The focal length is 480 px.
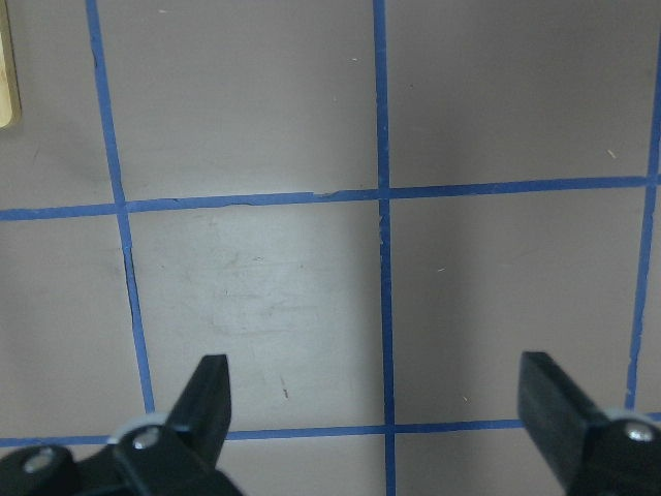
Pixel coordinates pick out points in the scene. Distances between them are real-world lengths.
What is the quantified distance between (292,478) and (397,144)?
1.147 feet

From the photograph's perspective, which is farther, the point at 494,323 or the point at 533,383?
the point at 494,323

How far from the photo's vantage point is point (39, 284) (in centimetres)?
45.0

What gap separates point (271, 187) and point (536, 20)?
26.3 centimetres

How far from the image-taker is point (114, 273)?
0.447 meters

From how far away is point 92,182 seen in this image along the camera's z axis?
429mm

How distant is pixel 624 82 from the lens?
0.409m

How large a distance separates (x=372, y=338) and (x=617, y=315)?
232 mm

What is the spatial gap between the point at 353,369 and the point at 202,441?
1.193 ft

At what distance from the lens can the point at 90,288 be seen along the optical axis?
1.478 ft

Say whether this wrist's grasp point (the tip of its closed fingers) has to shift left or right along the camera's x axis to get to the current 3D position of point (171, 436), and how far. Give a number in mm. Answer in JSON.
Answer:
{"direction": "left", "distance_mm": 47}

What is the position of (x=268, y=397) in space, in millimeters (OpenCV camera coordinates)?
(-70, 148, 475)

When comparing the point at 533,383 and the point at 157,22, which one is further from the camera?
the point at 157,22

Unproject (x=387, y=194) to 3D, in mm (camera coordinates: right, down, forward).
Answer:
(44, -46, 431)

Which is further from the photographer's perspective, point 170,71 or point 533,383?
point 170,71

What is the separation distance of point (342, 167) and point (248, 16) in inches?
5.77

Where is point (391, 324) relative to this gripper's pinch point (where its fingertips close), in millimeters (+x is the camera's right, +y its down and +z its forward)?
(39, 36, 298)

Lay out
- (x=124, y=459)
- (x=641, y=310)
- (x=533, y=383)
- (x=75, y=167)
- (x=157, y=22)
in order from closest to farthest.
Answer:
1. (x=124, y=459)
2. (x=533, y=383)
3. (x=157, y=22)
4. (x=75, y=167)
5. (x=641, y=310)

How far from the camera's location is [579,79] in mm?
409

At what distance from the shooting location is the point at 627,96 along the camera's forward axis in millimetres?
412

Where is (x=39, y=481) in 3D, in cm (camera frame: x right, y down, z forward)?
(-5.4, 4.2, 8.6)

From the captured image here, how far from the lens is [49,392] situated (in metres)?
0.474

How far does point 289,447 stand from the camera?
0.487 meters

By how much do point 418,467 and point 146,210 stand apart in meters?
0.367

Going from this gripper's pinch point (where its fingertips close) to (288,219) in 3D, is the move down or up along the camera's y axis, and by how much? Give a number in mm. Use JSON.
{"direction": "up", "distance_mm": 63}

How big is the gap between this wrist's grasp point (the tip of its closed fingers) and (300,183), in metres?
0.289

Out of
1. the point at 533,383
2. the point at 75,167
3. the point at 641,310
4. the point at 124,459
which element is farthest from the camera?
the point at 641,310
